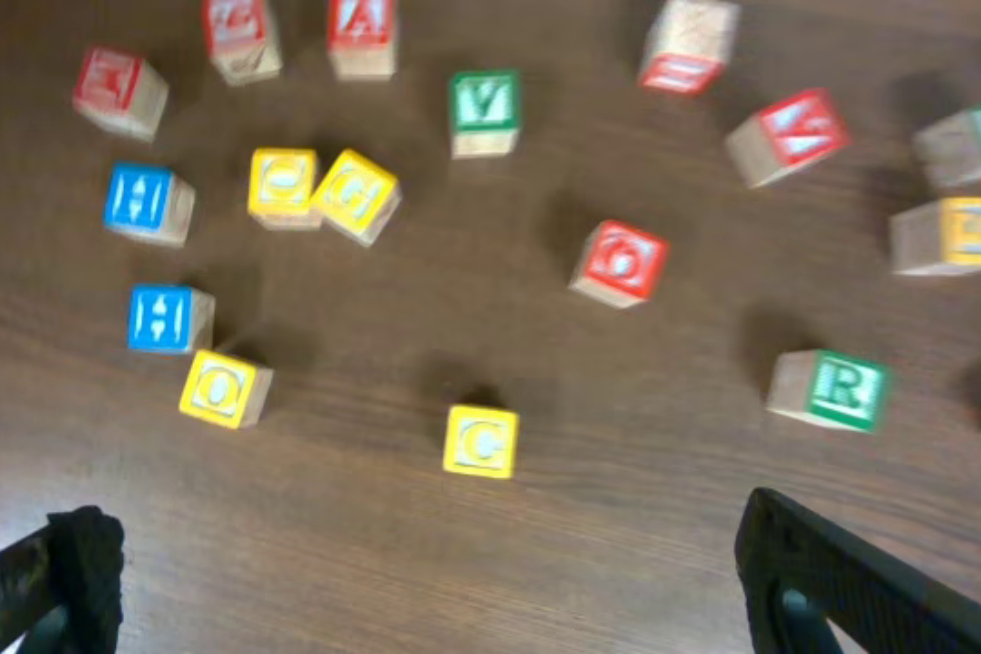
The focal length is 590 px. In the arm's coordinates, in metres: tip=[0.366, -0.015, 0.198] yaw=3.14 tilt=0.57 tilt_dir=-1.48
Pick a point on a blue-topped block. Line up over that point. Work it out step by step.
Blue-topped block: at (169, 317)
Spot straight below the gripper: (433, 441)
Offset right in the picture: about -0.124 m
Offset up in the picture: about 0.059 m
Picture right, in the arm's axes = (cos(yaw), sin(yaw)) = (cos(3.14), sin(3.14)) = (-1.000, 0.002)
Picture up, in the arm's axes = (-sin(yaw), cos(yaw)) = (-0.002, -1.000)
Move = offset right * picture right + offset up * picture up = -0.124 * (-1.000, 0.002) + 0.059 * (-0.002, -1.000) = (0.124, -0.059) m
Target = tip + move = (0.366, -0.015) + (0.124, -0.059) = (0.490, -0.074) m
Length of the move = sqrt(0.124^2 + (-0.059)^2) = 0.137 m
Lined up before the move (within 0.02 m)? 0.137 >= 0.02, so no
